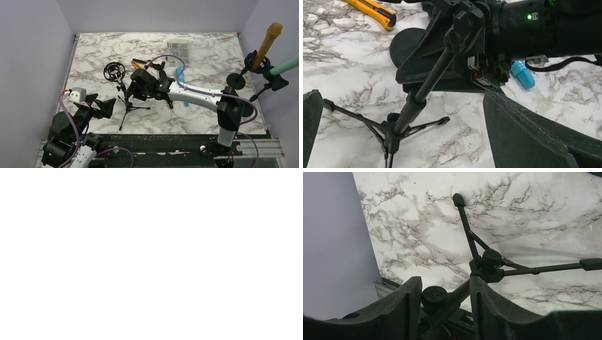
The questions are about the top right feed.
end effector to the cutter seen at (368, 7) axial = 345 mm
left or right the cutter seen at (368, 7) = left
